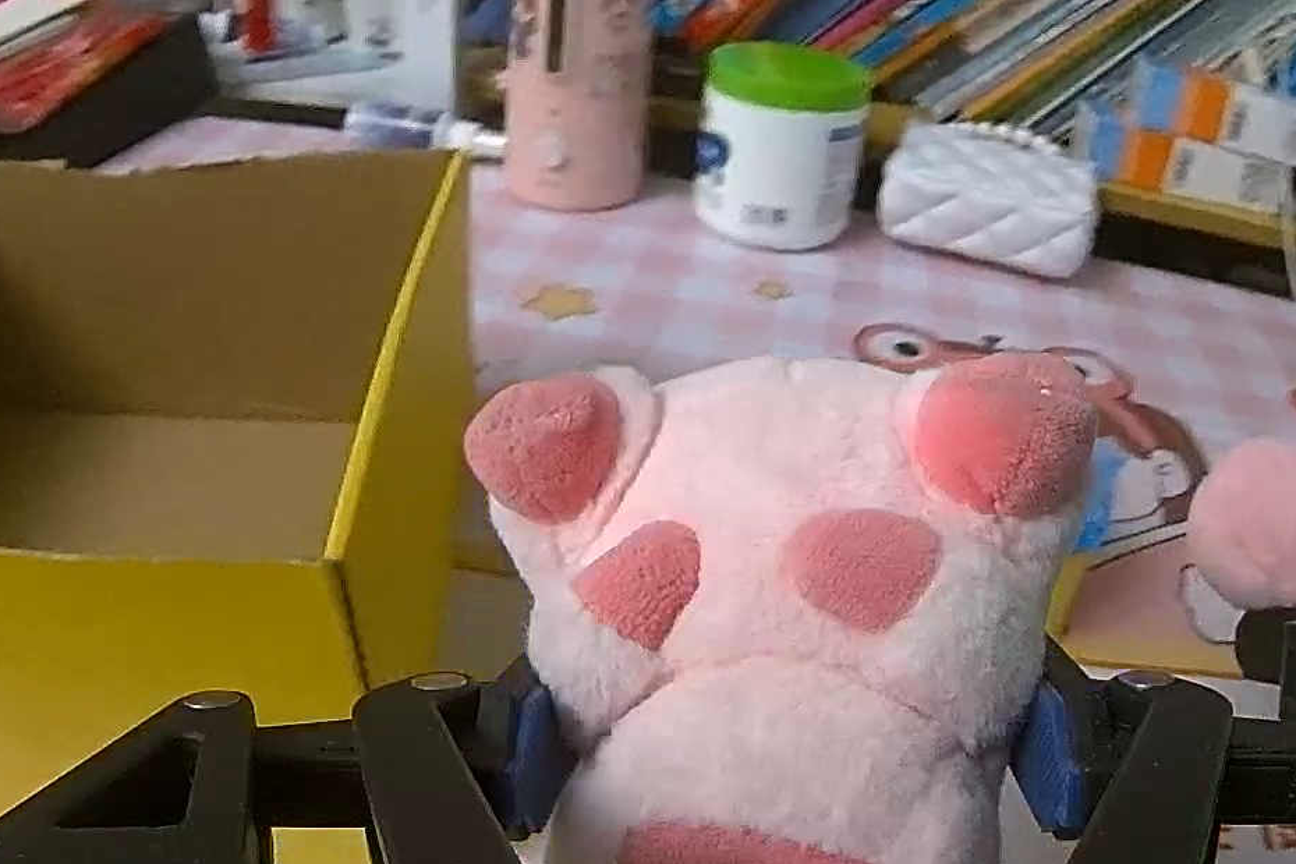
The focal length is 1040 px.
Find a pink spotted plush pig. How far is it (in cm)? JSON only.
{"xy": [783, 579], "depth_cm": 11.2}
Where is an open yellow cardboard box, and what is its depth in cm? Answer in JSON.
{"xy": [31, 620], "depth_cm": 17.4}
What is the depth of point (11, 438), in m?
0.348
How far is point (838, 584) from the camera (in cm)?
11.1
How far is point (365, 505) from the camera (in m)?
0.196
